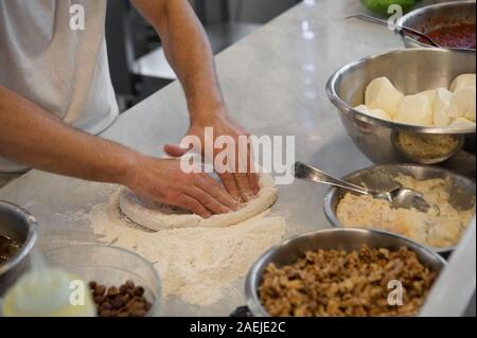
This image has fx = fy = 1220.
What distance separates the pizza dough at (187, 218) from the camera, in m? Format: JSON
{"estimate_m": 1.85}
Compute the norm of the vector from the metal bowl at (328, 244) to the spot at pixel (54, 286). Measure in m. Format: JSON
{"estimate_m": 0.43}
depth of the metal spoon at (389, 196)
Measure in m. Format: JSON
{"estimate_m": 1.76}
